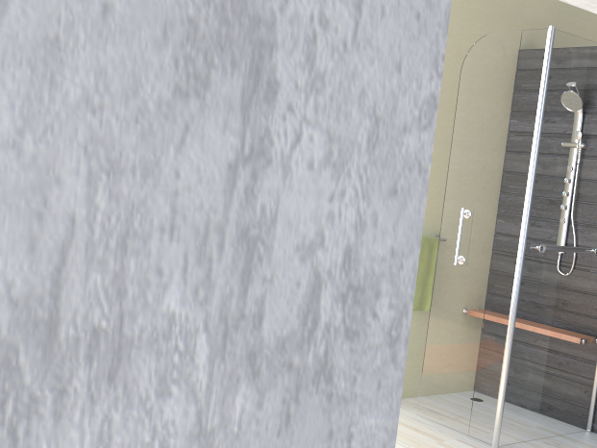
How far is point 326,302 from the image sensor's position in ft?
0.88

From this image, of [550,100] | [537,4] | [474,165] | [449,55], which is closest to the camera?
[550,100]

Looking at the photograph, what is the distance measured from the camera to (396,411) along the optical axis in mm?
294

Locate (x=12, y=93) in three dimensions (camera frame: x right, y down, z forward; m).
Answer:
(-0.07, -0.03, 0.20)

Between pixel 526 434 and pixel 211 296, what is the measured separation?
4397mm

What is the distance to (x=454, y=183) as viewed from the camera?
449 centimetres

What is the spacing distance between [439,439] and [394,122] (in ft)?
13.8

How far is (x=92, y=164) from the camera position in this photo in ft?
0.70

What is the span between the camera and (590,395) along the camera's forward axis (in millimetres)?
4674

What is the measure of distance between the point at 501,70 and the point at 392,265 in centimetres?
420

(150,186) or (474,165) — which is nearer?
(150,186)

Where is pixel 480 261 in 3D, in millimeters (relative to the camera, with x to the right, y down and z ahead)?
(922, 188, 4329)

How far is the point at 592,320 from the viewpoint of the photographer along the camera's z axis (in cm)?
459

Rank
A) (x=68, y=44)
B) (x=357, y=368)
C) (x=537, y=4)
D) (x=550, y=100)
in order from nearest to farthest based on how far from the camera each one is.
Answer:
(x=68, y=44)
(x=357, y=368)
(x=550, y=100)
(x=537, y=4)

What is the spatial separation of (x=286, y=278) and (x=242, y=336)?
2 centimetres

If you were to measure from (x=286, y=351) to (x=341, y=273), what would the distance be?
3cm

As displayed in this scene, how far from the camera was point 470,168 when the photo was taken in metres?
4.41

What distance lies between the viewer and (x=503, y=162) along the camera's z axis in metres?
4.25

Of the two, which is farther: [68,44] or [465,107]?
[465,107]

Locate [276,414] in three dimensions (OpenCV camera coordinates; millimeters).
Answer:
(-7, 59, 260)

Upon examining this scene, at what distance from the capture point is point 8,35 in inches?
7.8

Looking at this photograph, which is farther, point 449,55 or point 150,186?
point 449,55

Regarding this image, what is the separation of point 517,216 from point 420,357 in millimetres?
1250
